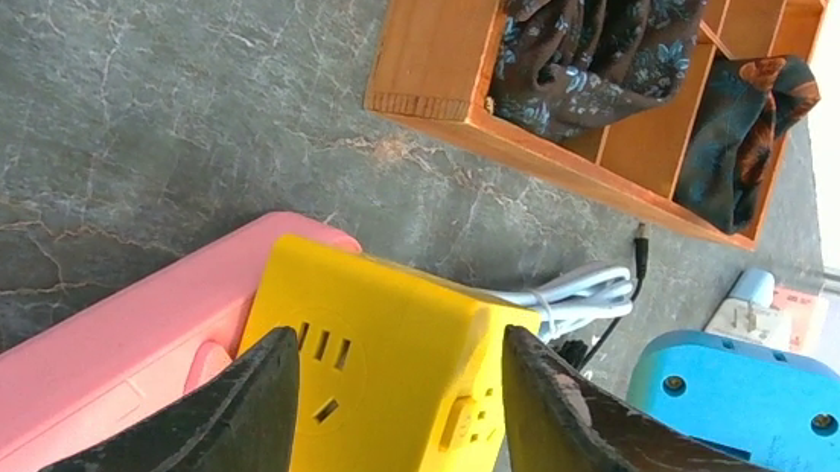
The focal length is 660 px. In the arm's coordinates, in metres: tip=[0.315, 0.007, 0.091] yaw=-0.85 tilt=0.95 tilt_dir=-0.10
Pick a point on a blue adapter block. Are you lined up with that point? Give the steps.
Blue adapter block: at (743, 396)
Going straight down, the gripper lands at: (379, 329)
Offset right in the image ≈ 0.070 m
Offset up in the image ≈ -0.022 m
Image right, in the arm's axes = (cos(yaw), sin(yaw)) = (cos(-0.85), sin(-0.85)) = (0.660, -0.751)
Image up, in the arm's axes = (-sin(yaw), cos(yaw)) = (0.751, 0.660)
Move = offset right × image right + offset up × image up = 0.070 × (0.660, -0.751) + (-0.022) × (0.751, 0.660) = (0.030, -0.067) m
Goal = tip + move = (0.315, 0.007) + (0.030, -0.067) = (0.345, -0.060) m
Distance to move = √(0.030² + (-0.067)²) = 0.073 m
Lined up (within 0.02 m)? 0.073 ≥ 0.02, so no
